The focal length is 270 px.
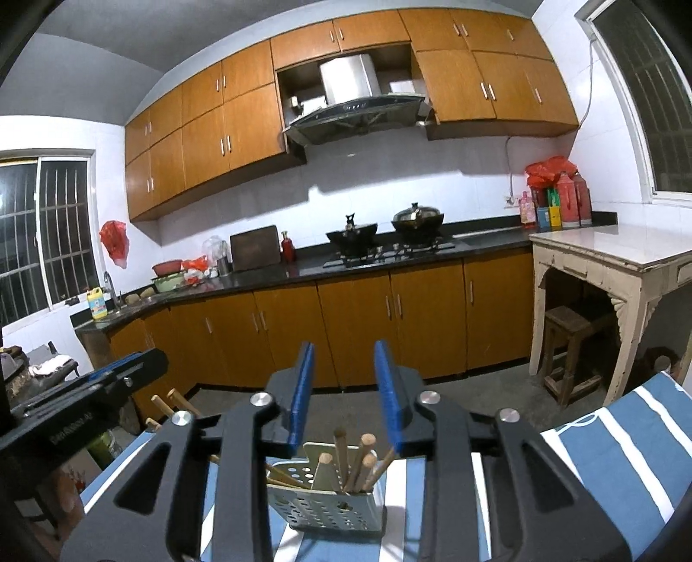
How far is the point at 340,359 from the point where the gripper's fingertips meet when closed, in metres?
1.418

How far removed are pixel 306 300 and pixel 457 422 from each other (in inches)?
54.02

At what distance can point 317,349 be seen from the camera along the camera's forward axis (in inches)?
58.51

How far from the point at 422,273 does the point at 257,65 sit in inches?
68.49

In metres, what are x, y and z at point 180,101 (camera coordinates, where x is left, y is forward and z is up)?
(1.310, 1.444, 1.416)

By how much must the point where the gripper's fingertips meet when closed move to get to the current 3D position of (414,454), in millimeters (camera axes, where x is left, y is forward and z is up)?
(-19, -63, -16)

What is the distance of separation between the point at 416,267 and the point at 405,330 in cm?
34.4

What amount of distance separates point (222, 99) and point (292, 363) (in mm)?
1861

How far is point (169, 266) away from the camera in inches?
74.18

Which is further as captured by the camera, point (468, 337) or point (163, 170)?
point (163, 170)

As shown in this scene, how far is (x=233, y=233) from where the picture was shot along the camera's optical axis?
2.015 meters

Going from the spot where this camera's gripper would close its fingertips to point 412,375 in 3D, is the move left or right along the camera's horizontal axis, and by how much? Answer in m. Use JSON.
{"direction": "right", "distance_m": 0.024}

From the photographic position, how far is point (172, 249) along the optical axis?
2.160 meters

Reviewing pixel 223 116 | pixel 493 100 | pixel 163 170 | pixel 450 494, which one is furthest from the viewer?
pixel 163 170

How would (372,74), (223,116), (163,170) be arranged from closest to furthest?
(372,74)
(223,116)
(163,170)

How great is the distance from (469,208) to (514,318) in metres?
0.837

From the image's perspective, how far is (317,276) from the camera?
1375 millimetres

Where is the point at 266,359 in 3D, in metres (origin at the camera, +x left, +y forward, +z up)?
(0.496, 1.564, -0.490)

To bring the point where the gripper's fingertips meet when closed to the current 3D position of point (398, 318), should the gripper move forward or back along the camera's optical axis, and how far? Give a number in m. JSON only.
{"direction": "forward", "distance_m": 1.237}

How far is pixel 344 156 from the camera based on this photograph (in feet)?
5.751

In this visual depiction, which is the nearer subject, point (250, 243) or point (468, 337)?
point (468, 337)

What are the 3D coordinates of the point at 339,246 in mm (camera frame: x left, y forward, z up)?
(38, 1569, 204)

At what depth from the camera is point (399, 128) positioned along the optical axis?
64.63 inches

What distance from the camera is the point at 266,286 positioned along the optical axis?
143.4 cm

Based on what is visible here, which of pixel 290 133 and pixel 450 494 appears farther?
pixel 290 133

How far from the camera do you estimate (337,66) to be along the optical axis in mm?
1303

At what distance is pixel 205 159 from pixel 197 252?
2.956 feet
